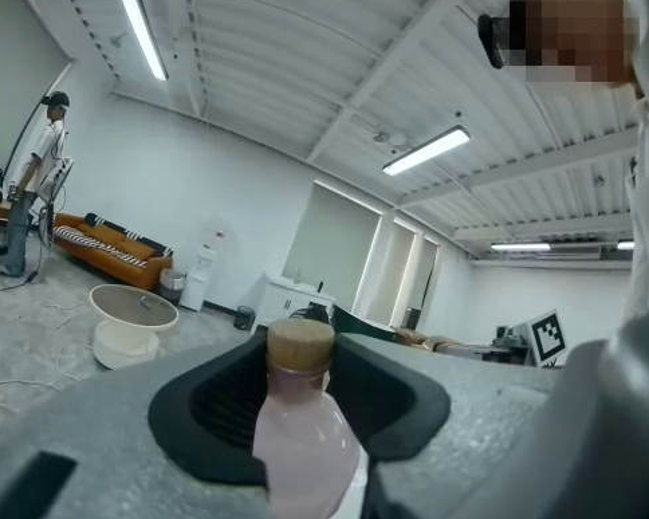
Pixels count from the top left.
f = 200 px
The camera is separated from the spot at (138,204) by 87.2 in.
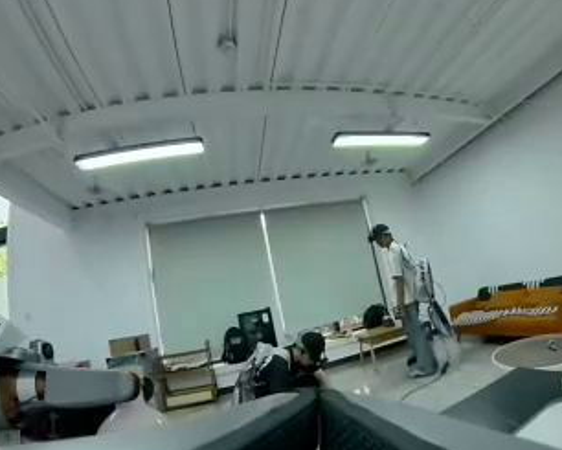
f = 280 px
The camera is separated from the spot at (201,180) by 153.9 in.
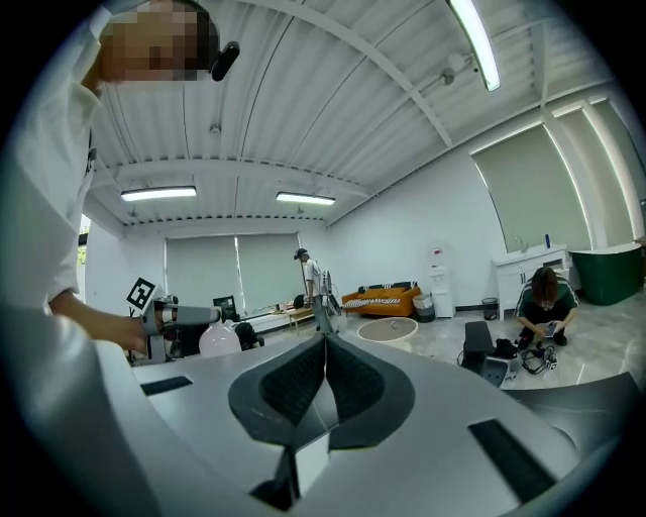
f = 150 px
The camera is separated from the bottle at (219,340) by 8.0 in.
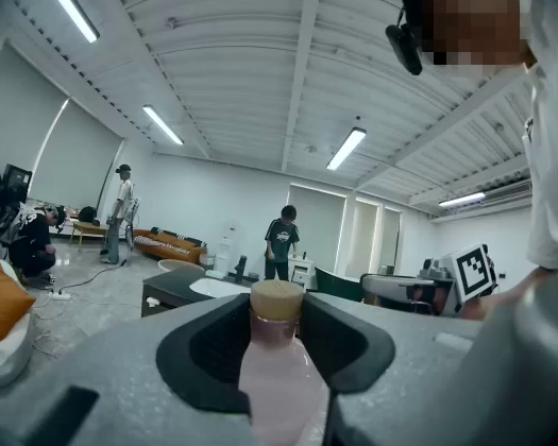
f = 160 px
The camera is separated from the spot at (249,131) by 104.4 in.
